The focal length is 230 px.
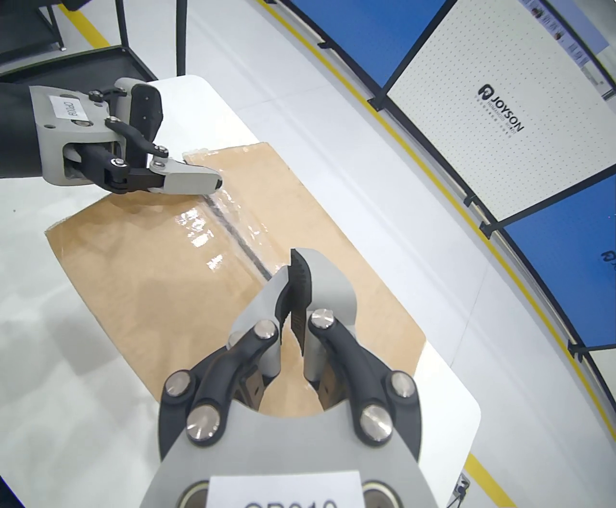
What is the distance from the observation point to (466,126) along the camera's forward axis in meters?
1.671

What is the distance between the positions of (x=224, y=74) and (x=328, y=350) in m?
1.875

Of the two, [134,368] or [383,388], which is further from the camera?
[134,368]

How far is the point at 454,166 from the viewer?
1.904 metres

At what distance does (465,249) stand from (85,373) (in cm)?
213.1

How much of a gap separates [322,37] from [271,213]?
2.631 m

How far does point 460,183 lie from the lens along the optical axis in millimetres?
1949

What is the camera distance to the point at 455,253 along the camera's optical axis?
166.2cm

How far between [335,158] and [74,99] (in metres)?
1.535

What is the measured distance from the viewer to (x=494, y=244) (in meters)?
1.935

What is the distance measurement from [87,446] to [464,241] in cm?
219.3

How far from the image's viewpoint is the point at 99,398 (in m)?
0.276

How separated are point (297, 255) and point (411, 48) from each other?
7.737ft

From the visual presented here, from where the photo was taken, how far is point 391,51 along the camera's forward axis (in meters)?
1.675

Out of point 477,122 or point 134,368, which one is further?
point 477,122

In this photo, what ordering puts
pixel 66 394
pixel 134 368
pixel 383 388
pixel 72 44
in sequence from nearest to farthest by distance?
pixel 383 388 < pixel 134 368 < pixel 66 394 < pixel 72 44

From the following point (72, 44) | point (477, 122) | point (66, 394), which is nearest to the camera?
point (66, 394)

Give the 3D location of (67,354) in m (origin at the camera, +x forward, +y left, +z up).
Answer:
(0.278, 0.278, -0.108)

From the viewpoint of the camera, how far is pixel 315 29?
1.912 meters

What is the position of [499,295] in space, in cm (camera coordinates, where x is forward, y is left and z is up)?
(170.3, -154.8, -23.2)

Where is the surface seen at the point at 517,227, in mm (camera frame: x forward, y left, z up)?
(1845, -1876, 315)

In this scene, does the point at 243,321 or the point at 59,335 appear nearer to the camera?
the point at 243,321

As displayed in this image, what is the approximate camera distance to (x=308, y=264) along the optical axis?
0.351ft
